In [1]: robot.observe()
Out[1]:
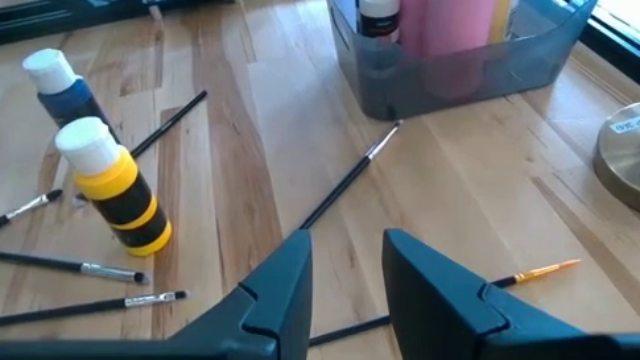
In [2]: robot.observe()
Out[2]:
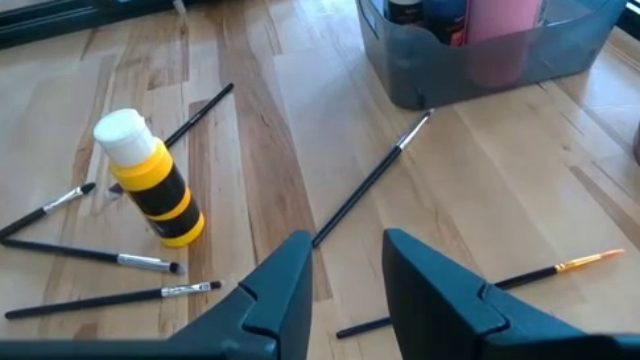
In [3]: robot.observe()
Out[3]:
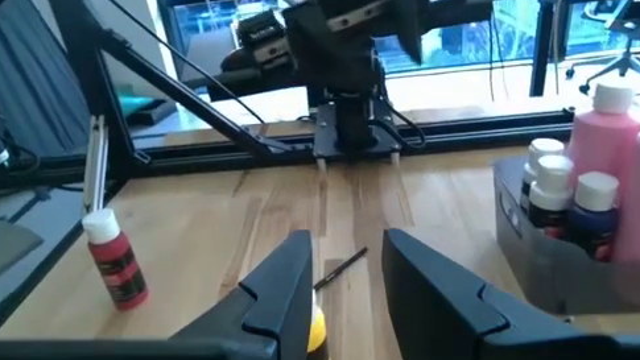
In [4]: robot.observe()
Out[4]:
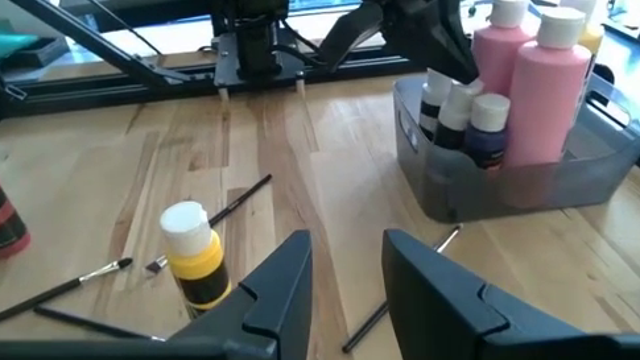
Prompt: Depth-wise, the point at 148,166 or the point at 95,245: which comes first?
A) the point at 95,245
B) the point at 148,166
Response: A

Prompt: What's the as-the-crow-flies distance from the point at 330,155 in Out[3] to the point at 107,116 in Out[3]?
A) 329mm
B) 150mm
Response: A

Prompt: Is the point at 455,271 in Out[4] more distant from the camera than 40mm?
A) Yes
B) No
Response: A

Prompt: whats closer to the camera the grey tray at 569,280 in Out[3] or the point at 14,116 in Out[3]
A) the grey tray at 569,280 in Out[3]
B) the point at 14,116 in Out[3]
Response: A

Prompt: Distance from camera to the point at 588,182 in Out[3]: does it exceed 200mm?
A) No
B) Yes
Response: B

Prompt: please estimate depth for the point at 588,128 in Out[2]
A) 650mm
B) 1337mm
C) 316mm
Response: C

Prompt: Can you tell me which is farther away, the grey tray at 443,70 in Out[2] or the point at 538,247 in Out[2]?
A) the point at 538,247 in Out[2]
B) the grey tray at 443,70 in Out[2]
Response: B

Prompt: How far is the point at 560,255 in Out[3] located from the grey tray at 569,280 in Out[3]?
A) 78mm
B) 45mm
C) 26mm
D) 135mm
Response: C

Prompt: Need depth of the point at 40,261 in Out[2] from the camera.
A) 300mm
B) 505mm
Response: A

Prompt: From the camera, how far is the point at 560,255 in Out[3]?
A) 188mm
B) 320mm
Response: B

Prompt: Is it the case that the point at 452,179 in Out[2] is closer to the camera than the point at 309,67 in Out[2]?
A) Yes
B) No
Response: A

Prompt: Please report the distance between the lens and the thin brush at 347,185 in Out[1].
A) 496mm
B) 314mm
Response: B

